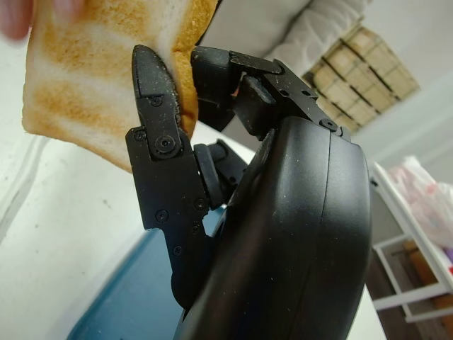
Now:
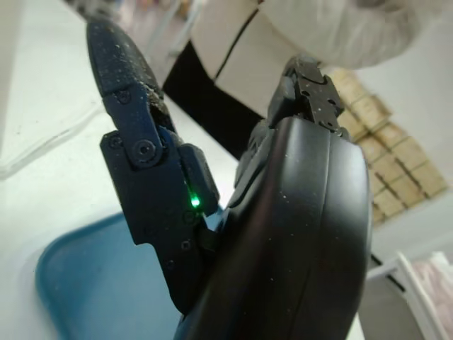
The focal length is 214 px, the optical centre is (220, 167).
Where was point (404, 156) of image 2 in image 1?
[377, 63]
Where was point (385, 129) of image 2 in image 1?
[358, 36]
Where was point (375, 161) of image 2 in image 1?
[349, 73]
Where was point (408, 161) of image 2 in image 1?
[380, 67]
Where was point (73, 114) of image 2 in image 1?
[20, 154]
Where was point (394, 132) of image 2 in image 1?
[367, 38]
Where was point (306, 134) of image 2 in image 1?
on the gripper
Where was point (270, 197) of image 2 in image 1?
on the gripper
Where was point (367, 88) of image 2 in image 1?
out of view
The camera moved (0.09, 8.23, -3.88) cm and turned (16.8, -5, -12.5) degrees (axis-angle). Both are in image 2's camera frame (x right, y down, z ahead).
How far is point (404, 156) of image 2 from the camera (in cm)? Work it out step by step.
Same point in image 1: (377, 63)
Lens distortion: small
Corrected for the turn = (377, 63) rotated by (-16.8, 5, 12.5) degrees = (407, 165)
Parallax in y = 165 − 156 = 9 px, too small to triangulate
Estimated depth ≈ 251.6 cm
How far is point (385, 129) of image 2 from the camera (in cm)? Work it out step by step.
Same point in image 1: (358, 36)
Lens distortion: small
Corrected for the turn = (358, 36) rotated by (-16.8, 5, 12.5) degrees = (387, 137)
Parallax in y = 137 − 129 = 8 px, too small to triangulate
Estimated depth ≈ 249.9 cm
